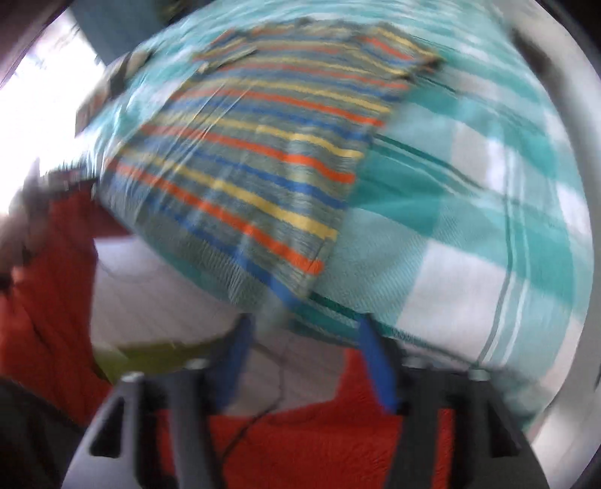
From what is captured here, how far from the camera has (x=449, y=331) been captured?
12.7 centimetres

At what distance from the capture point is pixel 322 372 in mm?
583

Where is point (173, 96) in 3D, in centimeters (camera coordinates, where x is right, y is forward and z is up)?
(-22.2, 27.6, 27.5)

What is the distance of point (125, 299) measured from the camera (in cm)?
74.9

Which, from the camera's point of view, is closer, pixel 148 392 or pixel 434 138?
pixel 148 392

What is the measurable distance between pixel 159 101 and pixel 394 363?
0.500 m

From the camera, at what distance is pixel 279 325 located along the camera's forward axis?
175mm

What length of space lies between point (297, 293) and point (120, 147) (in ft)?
1.304

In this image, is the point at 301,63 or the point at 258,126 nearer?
the point at 258,126

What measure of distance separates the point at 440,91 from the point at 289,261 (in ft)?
0.904

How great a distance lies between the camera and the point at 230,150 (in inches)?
8.13

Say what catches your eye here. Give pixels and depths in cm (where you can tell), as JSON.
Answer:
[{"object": "shirt", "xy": [263, 158], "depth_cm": 19.6}, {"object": "orange rug", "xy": [319, 444]}]

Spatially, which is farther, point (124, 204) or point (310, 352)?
point (310, 352)

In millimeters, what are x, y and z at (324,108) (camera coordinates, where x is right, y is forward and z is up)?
(22, 204, 155)

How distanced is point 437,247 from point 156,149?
1.092 feet

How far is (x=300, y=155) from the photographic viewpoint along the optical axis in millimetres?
189

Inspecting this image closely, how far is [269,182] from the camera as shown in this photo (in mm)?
187

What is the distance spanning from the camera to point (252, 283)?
0.578 ft
